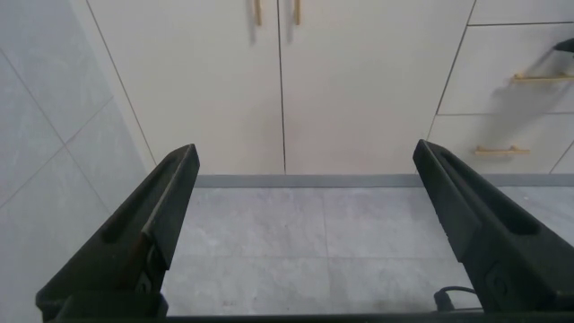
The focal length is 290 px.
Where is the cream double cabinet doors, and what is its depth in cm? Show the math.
Pixel: (360, 81)
Edges: (124, 87), (444, 87)
Size in the image = 444 - 124 = 320 px
Physical size: about 83.3 cm
Depth = focal length * physical size / size in the image = 290 * 83.3 / 320 = 75.5 cm
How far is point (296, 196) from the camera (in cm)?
103.4
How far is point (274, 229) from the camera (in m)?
0.932
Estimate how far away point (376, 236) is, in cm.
90.6
